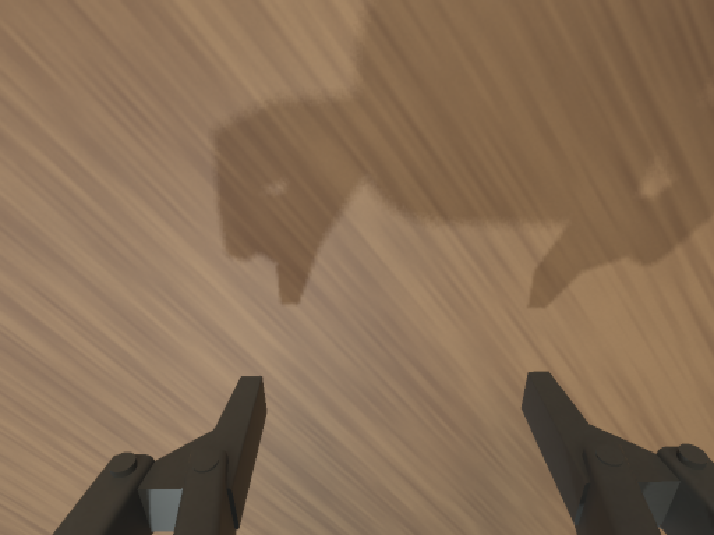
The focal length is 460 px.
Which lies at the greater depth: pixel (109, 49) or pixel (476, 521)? Pixel (476, 521).
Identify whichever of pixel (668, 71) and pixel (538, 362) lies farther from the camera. Pixel (538, 362).
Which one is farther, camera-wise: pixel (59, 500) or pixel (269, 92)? Pixel (59, 500).
